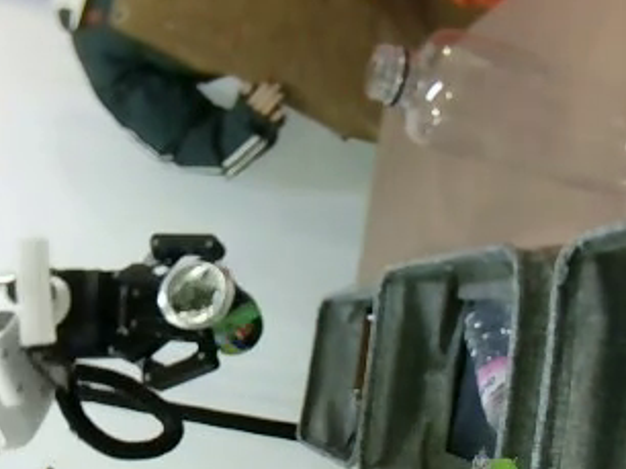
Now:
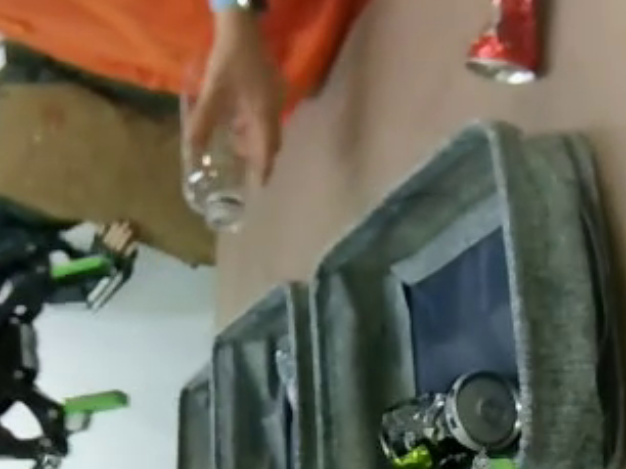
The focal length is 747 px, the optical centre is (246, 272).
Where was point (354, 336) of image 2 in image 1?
[599, 351]
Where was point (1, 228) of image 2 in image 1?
[132, 74]
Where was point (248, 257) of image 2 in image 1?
[423, 157]
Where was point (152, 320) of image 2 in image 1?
[292, 194]
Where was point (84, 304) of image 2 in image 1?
[218, 169]
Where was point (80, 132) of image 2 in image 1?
out of view
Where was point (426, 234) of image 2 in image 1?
out of view
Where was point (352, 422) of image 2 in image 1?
out of view
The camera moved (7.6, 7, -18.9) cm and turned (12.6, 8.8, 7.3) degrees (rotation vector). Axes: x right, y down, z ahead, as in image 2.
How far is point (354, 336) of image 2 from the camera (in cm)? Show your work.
In image 1: (599, 351)
Lens distortion: too large to triangulate
Depth by eye ≈ 65.0 cm
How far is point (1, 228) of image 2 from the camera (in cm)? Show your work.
In image 1: (132, 74)
Lens distortion: too large to triangulate
Depth by eye ≈ 157.9 cm
